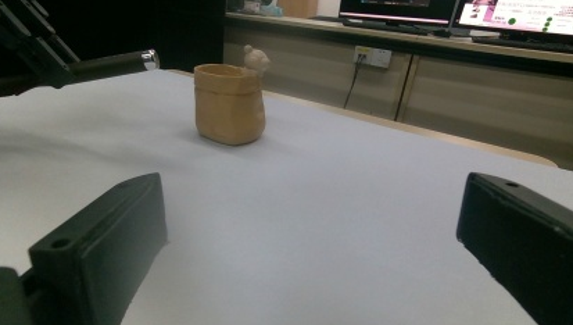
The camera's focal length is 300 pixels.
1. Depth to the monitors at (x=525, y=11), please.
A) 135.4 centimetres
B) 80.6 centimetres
A
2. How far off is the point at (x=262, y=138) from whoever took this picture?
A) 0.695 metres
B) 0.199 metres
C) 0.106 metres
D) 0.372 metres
D
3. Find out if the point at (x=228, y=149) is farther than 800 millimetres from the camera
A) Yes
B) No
B
